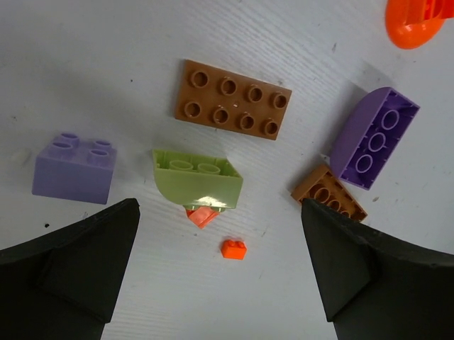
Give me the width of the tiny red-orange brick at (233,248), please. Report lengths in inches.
About 0.7 in.
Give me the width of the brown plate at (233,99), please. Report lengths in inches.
About 1.2 in.
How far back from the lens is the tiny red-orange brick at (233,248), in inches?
About 7.9 in.
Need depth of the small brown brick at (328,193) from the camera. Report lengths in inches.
About 7.8 in.
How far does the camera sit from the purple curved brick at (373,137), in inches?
About 7.2 in.
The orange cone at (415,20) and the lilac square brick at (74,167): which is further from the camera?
The orange cone.
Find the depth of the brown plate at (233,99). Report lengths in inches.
About 6.0 in.
